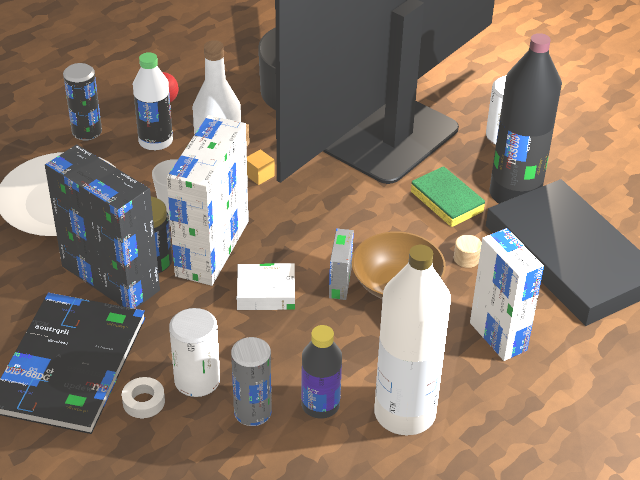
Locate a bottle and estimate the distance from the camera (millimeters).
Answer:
(321,374), 1698 millimeters

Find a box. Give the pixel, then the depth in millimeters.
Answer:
(104, 226), 1813 millimeters

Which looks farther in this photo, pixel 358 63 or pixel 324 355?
pixel 358 63

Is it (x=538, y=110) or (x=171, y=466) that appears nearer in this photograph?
(x=171, y=466)

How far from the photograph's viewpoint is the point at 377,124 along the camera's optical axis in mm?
2240

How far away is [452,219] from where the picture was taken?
204.8 cm

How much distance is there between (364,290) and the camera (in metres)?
1.95

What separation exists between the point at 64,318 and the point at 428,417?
566 mm

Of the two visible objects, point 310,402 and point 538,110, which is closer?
point 310,402

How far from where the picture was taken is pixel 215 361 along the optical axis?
1.76m

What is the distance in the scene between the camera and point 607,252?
196.3cm

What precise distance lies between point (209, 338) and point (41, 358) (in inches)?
10.82

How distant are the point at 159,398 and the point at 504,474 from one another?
1.609 feet

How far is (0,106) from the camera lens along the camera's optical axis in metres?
2.27

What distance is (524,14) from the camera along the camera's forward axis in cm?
252.8

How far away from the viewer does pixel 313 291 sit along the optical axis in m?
1.95

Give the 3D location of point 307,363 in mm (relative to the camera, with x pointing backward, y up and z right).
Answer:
(-1699, -168, -17)

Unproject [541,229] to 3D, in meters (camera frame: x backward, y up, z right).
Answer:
(-1.999, 0.017, 0.355)

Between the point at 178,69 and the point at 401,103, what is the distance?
1.565 ft
